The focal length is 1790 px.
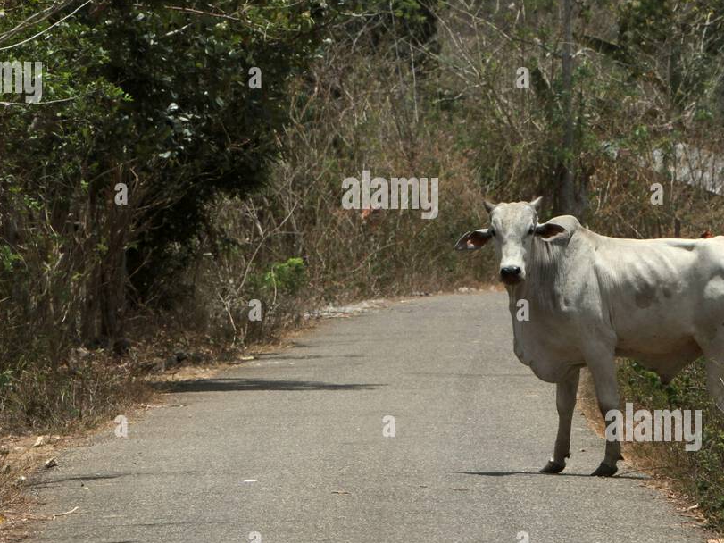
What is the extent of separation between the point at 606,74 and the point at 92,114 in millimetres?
27170

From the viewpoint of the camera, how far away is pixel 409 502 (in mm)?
11943

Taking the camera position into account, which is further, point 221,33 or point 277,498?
point 221,33

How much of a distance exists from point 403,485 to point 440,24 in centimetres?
3760

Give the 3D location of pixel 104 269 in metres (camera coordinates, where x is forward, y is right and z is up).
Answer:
(22.98, -3.29, 0.03)

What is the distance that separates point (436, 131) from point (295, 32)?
62.1ft

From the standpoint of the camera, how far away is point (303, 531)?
10.8 meters

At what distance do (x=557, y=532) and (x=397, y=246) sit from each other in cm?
2757

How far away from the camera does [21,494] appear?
1280cm

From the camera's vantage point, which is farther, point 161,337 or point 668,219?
point 668,219

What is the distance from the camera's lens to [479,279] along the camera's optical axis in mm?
41099

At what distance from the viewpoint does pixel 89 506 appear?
12.2 metres

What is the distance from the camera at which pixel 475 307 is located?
3399 cm

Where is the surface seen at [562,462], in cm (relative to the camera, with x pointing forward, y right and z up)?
(1342, 150, -143)

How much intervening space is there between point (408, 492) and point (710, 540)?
248 centimetres

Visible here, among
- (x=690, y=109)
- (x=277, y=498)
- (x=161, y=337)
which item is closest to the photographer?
(x=277, y=498)

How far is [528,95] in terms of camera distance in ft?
141

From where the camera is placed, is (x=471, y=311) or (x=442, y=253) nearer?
(x=471, y=311)

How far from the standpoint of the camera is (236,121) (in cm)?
2340

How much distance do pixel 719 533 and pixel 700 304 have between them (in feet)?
10.4

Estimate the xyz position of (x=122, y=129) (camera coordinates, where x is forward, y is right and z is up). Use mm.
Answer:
(20377, -2719, 1609)

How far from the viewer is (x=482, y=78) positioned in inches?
1700

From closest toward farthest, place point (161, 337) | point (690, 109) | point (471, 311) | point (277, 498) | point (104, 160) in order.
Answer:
point (277, 498), point (104, 160), point (161, 337), point (471, 311), point (690, 109)
